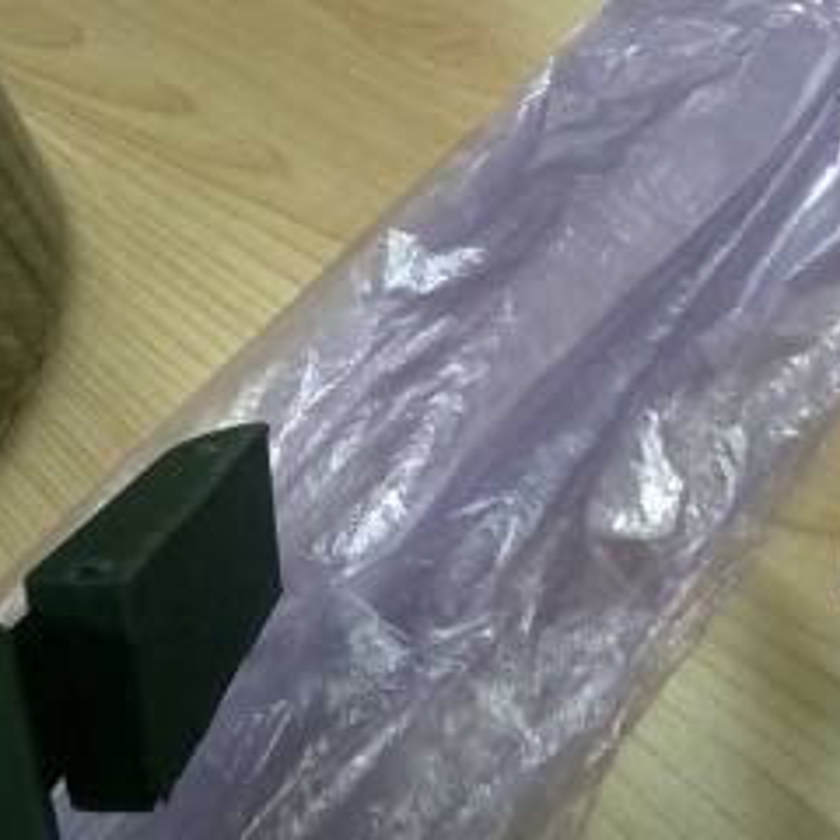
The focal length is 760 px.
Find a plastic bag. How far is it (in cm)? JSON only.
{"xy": [547, 383], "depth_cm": 14.2}
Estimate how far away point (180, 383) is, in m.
0.146
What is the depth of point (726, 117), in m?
0.180
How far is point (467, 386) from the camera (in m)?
0.142
